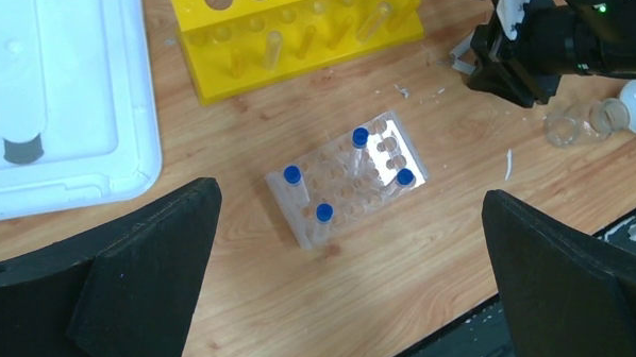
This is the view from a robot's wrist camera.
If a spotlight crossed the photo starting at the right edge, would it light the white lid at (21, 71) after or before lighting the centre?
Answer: After.
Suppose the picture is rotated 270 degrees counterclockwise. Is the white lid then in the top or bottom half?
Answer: Top.
